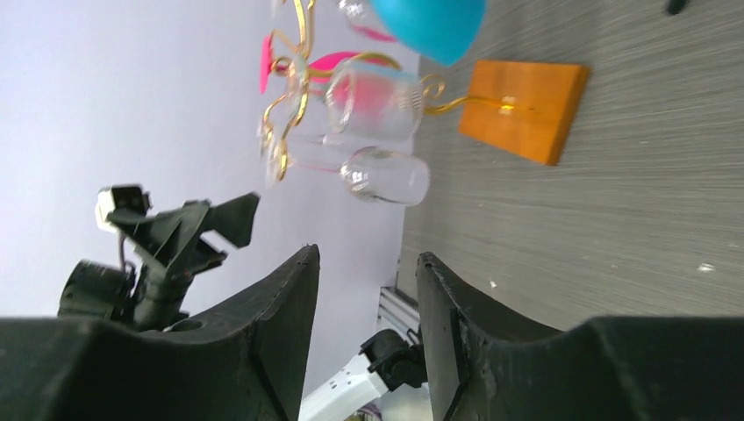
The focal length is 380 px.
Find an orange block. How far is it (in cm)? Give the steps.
Pixel: (538, 88)
Edge pixels: (506, 149), (534, 63)
Size in the image = √((534 - 506)² + (149 - 63)²) = 90 px
Real size ≈ 11.6 cm
Distance from the camera = focal length · real size / size in the image = 380 · 11.6 / 90 = 49.0 cm
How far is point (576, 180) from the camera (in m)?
0.449
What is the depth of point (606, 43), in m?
0.423
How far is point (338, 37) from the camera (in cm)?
85.4
